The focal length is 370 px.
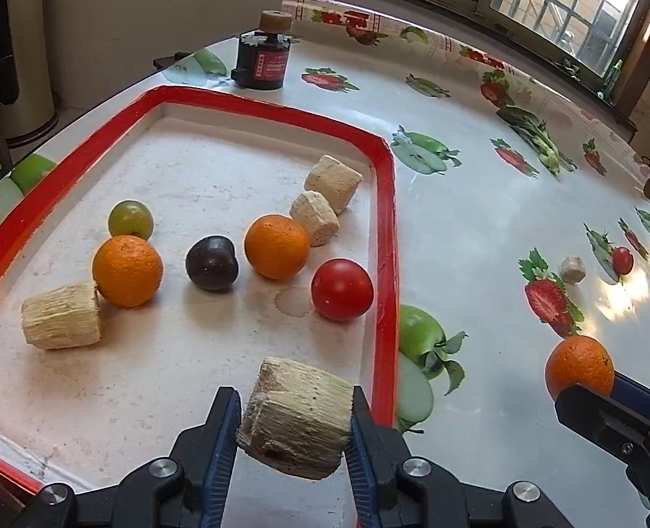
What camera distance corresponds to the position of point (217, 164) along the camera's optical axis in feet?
0.85

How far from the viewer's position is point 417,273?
24.4 cm

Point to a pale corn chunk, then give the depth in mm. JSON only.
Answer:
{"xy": [296, 425], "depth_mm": 95}

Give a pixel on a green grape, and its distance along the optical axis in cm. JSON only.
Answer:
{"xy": [130, 220], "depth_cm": 17.5}

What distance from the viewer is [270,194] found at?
0.25 m

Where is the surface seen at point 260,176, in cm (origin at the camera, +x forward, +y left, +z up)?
(26.2, 4.6, 6.4)

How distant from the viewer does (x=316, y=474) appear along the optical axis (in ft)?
0.32

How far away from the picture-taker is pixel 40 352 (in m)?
0.13

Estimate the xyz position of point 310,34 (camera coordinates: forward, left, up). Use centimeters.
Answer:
(56.8, 1.5, 40.8)

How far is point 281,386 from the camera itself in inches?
3.98

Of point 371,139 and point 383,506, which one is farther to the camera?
point 371,139

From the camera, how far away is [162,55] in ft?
4.58

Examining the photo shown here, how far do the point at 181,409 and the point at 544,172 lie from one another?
0.54 m

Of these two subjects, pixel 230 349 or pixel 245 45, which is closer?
pixel 230 349

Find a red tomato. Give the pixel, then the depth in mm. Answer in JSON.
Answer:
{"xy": [342, 290], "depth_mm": 181}

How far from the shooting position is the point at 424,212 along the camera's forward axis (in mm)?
294

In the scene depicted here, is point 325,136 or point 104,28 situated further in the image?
point 104,28

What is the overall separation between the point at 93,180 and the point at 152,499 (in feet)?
0.74

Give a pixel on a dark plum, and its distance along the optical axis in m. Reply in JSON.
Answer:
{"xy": [211, 262], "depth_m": 0.174}

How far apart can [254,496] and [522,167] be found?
48.3 cm

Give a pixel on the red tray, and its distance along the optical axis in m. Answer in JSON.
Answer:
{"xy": [384, 280], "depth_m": 0.202}

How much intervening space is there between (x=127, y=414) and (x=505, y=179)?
42.6 cm
